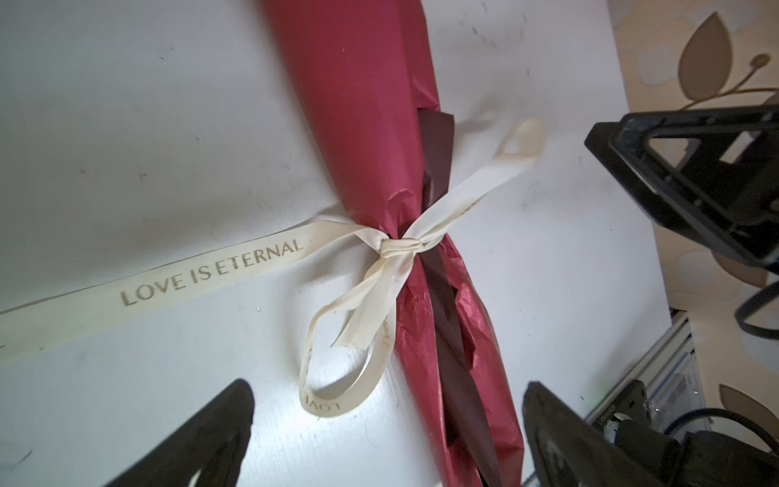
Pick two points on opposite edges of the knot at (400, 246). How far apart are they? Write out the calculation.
True span: about 3.4 cm
Edge pixels: (380, 249), (422, 243)
Apparent span = sqrt((422 - 380)^2 + (249 - 243)^2) = 42 px
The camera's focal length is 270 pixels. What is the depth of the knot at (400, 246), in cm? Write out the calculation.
Distance from the camera = focal length * true span / apparent span = 270 * 3.4 / 42 = 21.9 cm
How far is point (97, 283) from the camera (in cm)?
16.8
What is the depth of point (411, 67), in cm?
19.8
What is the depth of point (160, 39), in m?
0.188
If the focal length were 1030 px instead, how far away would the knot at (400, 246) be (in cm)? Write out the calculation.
Distance from the camera = focal length * true span / apparent span = 1030 * 3.4 / 42 = 83.4 cm
